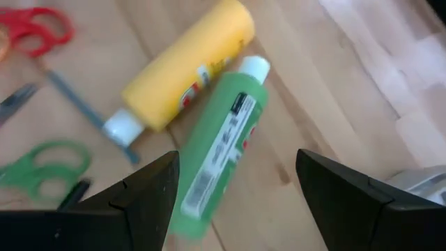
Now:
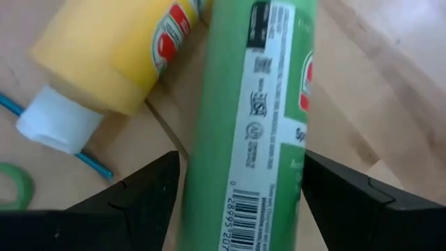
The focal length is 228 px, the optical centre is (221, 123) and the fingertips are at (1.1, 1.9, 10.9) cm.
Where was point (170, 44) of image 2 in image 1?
[188, 100]
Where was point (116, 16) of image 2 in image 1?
[166, 84]
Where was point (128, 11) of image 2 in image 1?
[173, 83]
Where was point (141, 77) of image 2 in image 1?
[171, 114]
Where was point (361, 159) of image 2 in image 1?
[280, 178]
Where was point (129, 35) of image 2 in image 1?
[171, 94]
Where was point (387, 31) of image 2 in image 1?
[310, 113]
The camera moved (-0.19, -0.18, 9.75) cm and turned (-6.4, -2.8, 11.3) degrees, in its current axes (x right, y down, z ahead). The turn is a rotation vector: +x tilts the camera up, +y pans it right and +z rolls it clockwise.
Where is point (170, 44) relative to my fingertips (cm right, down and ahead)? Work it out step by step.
Same point in image 1: (188, 100)
Lens distortion: small
Corrected for the turn = (188, 100) rotated by (6.4, 2.8, -11.3) degrees = (192, 80)
Parallax in y = 80 - 44 = 36 px
Pixels from centre = 80 - 123 = -43 px
Depth = (focal length · move down - pixels from centre · move ahead) / parallax = (228 · (-0.18) - (-43) · 9.75) / 36 = (-41.04 - (-419.25)) / 36 = 378.21 / 36 = 10.5 cm
Right of the camera = (x - centre x) · depth / focal length = (170 - 221) · 10.5 / 228 = -2.3 cm
Down from the camera = (y - centre y) · depth / focal length = (44 - 123) · 10.5 / 228 = -3.6 cm
Offset = (right, down, depth) - fingertips = (-2.3, -3.6, 10.5) - (1.1, 1.9, 10.9) = (-3.4, -5.5, -0.4) cm
Between the fingers? no
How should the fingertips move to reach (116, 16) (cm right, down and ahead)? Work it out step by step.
Same point in image 1: (166, 84)
Lens distortion: small
Corrected for the turn = (166, 84) rotated by (6.4, 2.8, -11.3) degrees = (167, 69)
Parallax in y = 69 - 16 = 53 px
Pixels from centre = 69 - 123 = -54 px
Depth = (focal length · move down - pixels from centre · move ahead) / parallax = (228 · (-0.18) - (-54) · 9.75) / 53 = (-41.04 - (-526.5)) / 53 = 485.46 / 53 = 9.2 cm
Right of the camera = (x - centre x) · depth / focal length = (116 - 221) · 9.2 / 228 = -4.2 cm
Down from the camera = (y - centre y) · depth / focal length = (16 - 123) · 9.2 / 228 = -4.3 cm
Offset = (right, down, depth) - fingertips = (-4.2, -4.3, 9.2) - (1.1, 1.9, 10.9) = (-5.3, -6.2, -1.7) cm
Between the fingers? no
